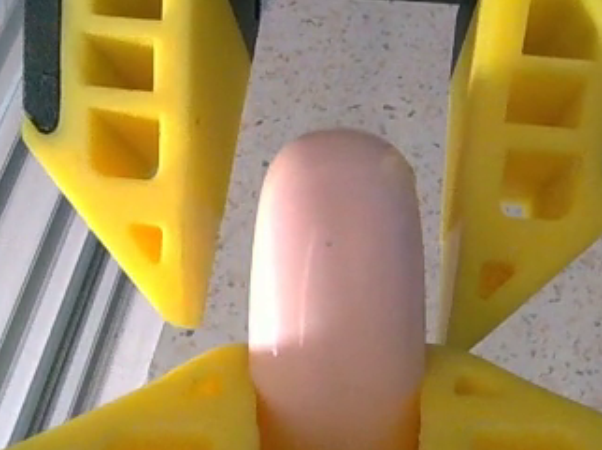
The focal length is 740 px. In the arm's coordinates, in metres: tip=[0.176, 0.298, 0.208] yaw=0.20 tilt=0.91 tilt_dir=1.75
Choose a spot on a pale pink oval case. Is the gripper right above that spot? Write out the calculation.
Pale pink oval case: at (329, 271)
Going straight down, the gripper lands at: (340, 391)
Gap right in the picture: about -0.001 m
Gap up in the picture: about 0.010 m
Picture right, in the arm's axes = (cos(yaw), sin(yaw)) = (cos(0.20), sin(0.20)) = (0.980, 0.199)
Picture up, in the arm's axes = (-sin(yaw), cos(yaw)) = (-0.199, 0.980)
Move = gap right * picture right + gap up * picture up = -0.001 * (0.980, 0.199) + 0.010 * (-0.199, 0.980) = (-0.003, 0.010) m
New position = tip + move = (0.176, 0.298) + (-0.003, 0.010) = (0.173, 0.308) m
Distance to move = sqrt((-0.003)^2 + 0.010^2) = 0.010 m
Lined up (within 0.02 m)? 0.010 < 0.02, so yes
